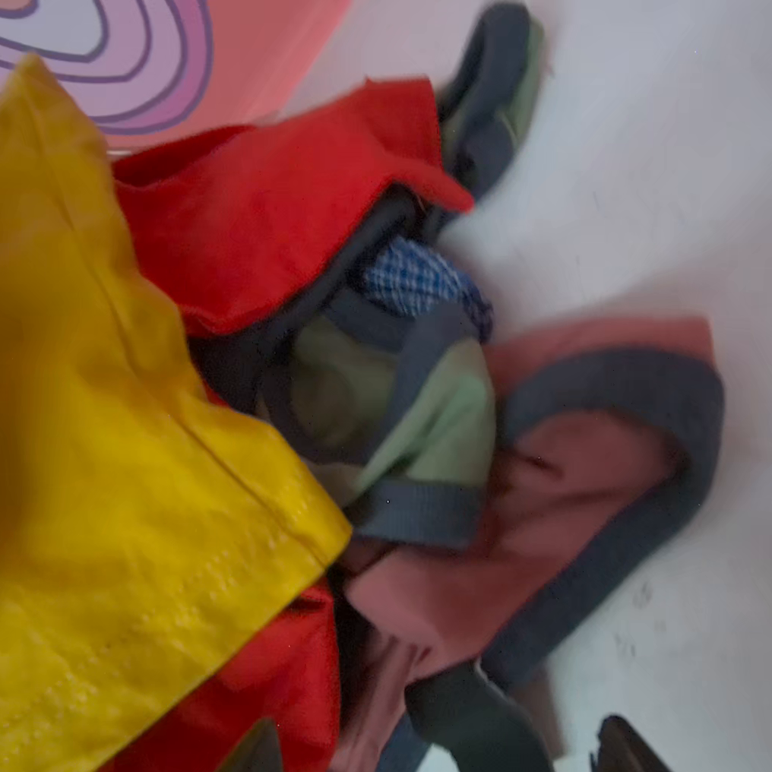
For a grab at the centre of this view, which way should the robot correct to get the red garment at (243, 204), right or left?

left

To shove the red garment at (243, 204) toward the middle of the image, which side of it do you press on, left or right?

left

